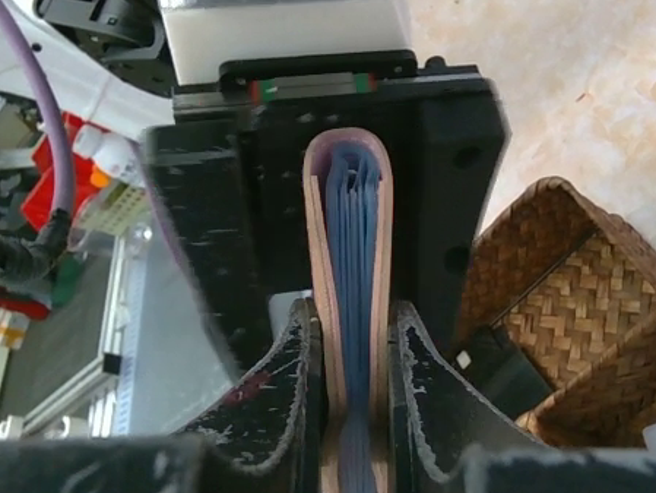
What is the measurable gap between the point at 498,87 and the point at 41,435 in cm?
87.2

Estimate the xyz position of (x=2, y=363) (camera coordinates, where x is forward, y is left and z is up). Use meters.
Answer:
(4.336, 2.123, -0.762)

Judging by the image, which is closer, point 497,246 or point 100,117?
point 497,246

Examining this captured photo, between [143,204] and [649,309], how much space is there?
2.706ft

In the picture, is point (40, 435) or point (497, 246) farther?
point (40, 435)

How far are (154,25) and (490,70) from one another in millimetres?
356

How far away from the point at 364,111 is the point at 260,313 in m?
0.06

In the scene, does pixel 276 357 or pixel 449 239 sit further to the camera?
pixel 449 239

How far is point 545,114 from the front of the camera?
0.48m

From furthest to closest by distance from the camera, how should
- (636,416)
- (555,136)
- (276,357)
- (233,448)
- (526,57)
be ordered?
(526,57)
(555,136)
(636,416)
(276,357)
(233,448)

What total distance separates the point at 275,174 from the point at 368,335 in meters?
0.05

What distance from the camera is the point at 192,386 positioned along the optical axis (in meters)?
0.74

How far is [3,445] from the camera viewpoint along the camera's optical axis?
3.5 cm

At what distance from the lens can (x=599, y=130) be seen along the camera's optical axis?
43.3 cm

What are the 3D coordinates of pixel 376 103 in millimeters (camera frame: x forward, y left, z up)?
(142, -11, 32)

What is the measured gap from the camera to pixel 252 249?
15.9cm

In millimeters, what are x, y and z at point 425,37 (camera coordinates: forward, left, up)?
(632, -101, 213)

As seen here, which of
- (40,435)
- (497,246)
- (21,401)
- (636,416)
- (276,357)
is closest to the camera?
(276,357)

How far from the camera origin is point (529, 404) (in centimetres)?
39.3

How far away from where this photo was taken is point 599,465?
0.03 m

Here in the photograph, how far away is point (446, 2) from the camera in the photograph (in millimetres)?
627

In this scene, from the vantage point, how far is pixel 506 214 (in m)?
0.37

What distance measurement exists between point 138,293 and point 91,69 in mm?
554
